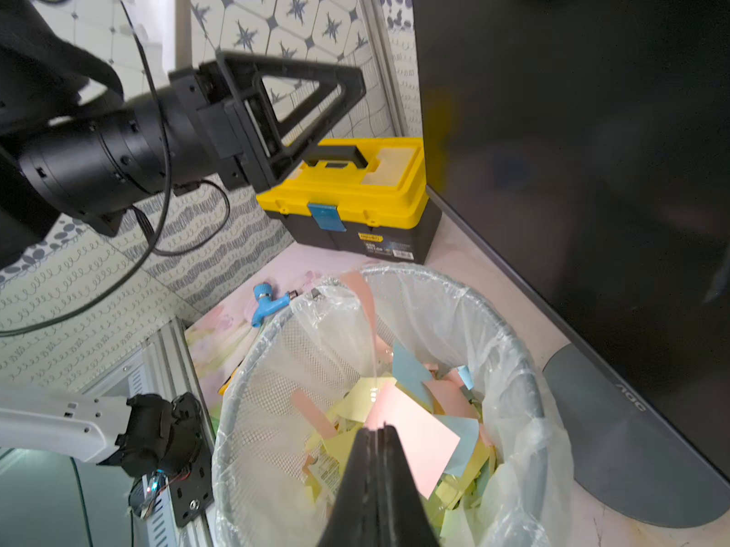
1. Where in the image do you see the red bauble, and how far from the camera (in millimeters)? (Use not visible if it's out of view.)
not visible
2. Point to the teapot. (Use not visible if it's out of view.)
not visible
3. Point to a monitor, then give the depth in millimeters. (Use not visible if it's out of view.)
<626, 190>, 171 mm
